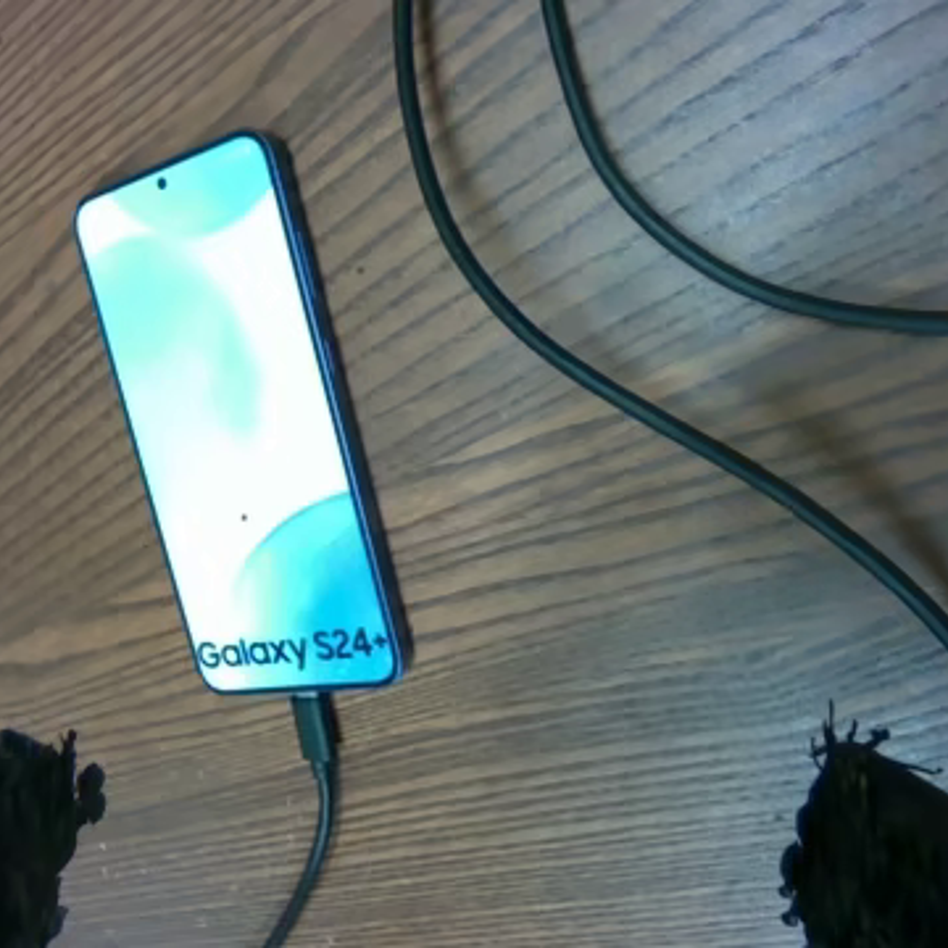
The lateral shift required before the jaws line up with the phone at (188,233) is 75 millimeters left.
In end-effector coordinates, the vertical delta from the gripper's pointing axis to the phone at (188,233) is 32 millimeters up.
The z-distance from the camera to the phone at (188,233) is 241 millimeters.
